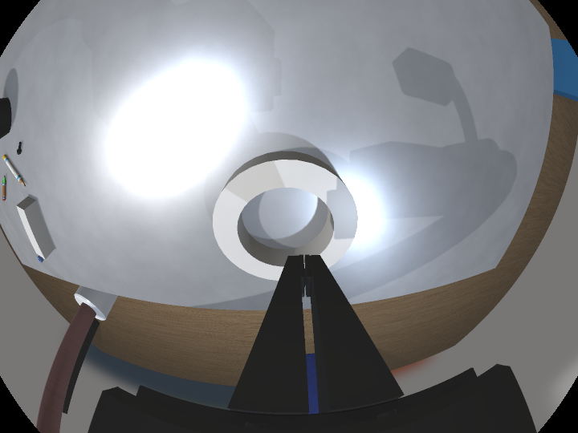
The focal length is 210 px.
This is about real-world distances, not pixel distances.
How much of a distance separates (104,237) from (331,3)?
1.087 ft

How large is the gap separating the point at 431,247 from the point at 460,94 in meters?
0.181

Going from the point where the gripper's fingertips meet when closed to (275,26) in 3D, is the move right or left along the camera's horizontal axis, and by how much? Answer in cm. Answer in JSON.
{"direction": "left", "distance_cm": 1.8}

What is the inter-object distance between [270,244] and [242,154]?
0.293ft

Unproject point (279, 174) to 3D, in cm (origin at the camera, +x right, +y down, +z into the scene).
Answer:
(-0.6, -2.8, 13.4)

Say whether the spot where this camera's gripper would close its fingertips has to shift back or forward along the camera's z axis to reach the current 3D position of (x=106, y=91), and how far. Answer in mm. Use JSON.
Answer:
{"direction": "back", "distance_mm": 20}

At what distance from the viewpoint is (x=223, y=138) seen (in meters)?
0.141

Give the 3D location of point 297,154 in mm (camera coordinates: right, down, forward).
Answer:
(6, -45, 143)

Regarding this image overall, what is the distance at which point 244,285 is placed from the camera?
0.744 ft

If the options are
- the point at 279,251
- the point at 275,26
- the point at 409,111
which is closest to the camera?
the point at 275,26

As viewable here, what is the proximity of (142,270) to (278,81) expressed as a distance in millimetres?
262

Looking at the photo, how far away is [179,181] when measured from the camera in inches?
6.14

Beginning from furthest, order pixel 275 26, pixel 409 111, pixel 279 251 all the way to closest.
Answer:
pixel 279 251 → pixel 409 111 → pixel 275 26

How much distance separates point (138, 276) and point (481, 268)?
575mm

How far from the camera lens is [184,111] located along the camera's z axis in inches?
4.98

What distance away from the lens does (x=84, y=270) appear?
0.717 feet

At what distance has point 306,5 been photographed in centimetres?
8.8

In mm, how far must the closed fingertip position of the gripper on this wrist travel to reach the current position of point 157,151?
145

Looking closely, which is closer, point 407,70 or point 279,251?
point 407,70

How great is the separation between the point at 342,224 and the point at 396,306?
1.796m

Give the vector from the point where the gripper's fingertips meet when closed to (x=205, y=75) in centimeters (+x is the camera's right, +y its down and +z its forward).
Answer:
(-6.9, -13.0, -0.9)

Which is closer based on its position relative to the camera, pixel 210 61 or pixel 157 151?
pixel 210 61

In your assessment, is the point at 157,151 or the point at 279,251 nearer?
the point at 157,151

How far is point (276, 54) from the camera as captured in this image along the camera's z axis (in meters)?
0.110

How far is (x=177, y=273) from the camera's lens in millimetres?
215

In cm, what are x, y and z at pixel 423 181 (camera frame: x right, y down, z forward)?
(12.9, -3.3, 16.6)

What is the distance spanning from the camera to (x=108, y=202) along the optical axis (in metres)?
0.160
